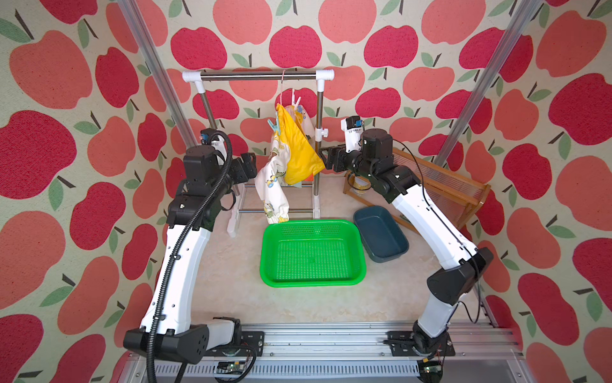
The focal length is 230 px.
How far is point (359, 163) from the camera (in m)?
0.613
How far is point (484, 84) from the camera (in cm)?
86.7
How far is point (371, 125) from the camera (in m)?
1.048
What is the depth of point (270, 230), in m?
0.917
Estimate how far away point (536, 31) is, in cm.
69.5
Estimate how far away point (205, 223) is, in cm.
44.6
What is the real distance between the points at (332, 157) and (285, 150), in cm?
15.8
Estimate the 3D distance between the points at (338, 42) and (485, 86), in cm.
57.2
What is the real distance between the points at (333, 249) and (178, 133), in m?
0.834
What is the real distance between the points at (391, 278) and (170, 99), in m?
1.102
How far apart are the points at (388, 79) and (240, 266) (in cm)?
93.5
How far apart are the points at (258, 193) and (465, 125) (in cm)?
92.1
